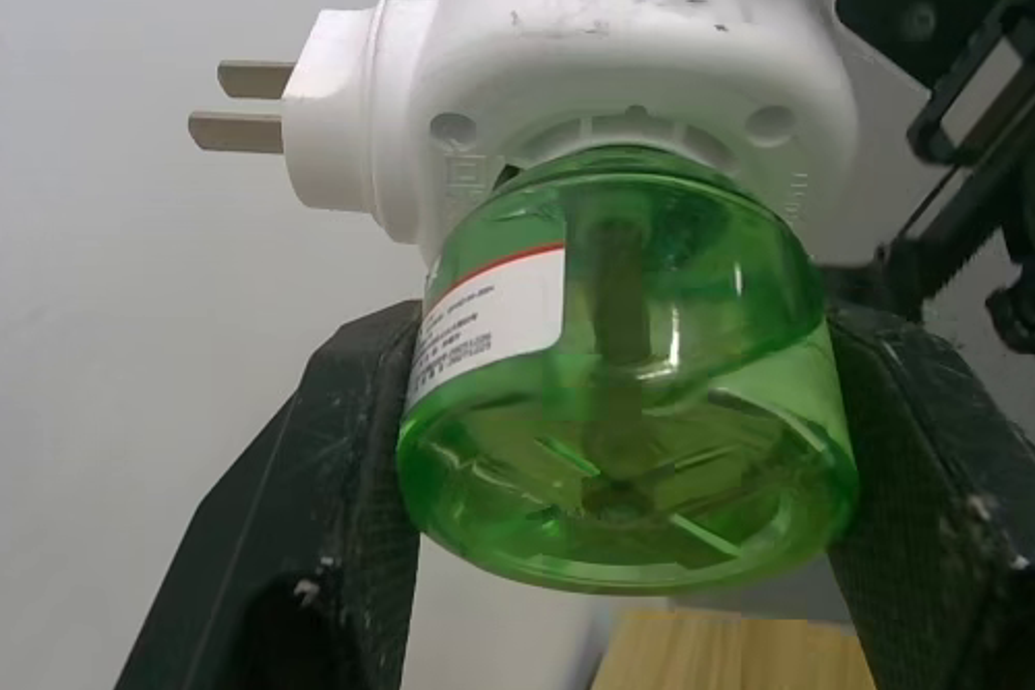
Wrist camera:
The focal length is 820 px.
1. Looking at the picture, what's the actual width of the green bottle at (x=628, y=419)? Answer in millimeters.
38 mm
